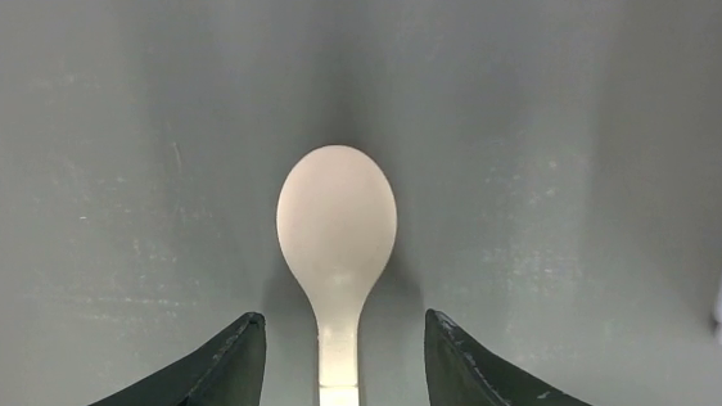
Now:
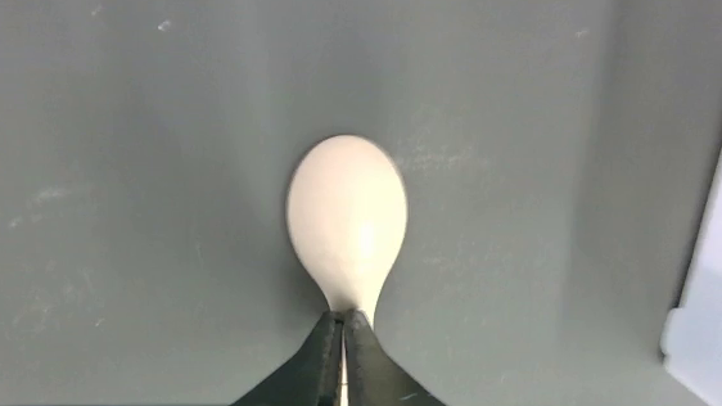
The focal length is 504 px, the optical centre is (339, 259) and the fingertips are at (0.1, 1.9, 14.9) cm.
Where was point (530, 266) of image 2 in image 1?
[541, 196]
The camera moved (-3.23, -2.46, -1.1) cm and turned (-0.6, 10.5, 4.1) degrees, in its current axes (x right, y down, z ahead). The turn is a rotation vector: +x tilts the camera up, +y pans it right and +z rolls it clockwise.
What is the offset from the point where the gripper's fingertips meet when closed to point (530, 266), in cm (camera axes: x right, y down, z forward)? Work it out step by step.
Match in image 1: (541, 196)
Lens distortion: small
With the camera's turn undone = (541, 196) rotated by (0.6, -10.5, -4.1) degrees = (436, 184)
Disparity in x = 436 - 530 = -94 px
Pixels from centre = 436 - 339 = 97 px
Depth = (focal length × move right - pixels from centre × move ahead) / disparity = (504 × (-3.23) - 97 × (-1.1)) / (-94) = (-1627.92 - (-106.7)) / (-94) = -1521.22 / (-94) = 16.2 cm
Right of the camera = (x - centre x) × depth / focal length = (530 - 339) × 16.2 / 504 = 6.1 cm
Down from the camera = (y - centre y) × depth / focal length = (266 - 259) × 16.2 / 504 = 0.2 cm
Offset = (right, down, depth) - fingertips = (6.1, 0.2, 16.2) - (0.1, 1.9, 14.9) = (6.0, -1.7, 1.3) cm
Is that point where the fingertips would close? no
